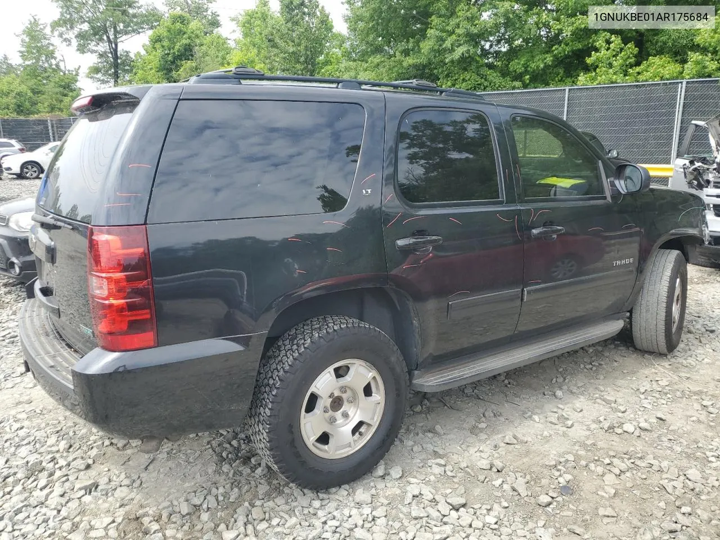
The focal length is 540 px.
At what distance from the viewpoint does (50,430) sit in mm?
3201

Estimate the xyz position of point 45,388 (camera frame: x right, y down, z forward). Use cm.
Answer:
(-143, 54, 248)

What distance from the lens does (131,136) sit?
2.18 m

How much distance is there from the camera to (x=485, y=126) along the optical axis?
319cm

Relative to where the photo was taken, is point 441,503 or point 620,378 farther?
point 620,378

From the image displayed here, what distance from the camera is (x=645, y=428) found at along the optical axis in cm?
326

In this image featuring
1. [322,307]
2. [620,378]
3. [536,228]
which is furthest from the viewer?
[620,378]

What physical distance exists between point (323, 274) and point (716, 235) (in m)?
6.62

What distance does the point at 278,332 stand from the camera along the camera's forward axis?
257cm

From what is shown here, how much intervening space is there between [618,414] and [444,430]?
1151 millimetres

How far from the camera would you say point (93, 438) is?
3119 mm

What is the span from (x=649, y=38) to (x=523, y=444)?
19.8 metres

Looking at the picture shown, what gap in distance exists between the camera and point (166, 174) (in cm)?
218

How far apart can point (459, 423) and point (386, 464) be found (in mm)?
637

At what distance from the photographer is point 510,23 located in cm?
1942

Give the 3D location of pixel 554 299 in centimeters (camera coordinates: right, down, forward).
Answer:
(124, 19, 345)

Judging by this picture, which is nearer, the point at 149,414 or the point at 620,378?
the point at 149,414

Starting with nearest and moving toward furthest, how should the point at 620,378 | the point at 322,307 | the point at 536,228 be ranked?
the point at 322,307 < the point at 536,228 < the point at 620,378

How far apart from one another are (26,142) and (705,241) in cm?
3479

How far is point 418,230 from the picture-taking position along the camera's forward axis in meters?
2.78

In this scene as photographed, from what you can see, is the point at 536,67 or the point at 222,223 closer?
the point at 222,223

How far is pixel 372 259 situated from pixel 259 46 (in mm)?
44966

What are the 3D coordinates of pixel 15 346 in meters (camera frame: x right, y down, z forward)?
(-2.85, 0.63, 4.49)
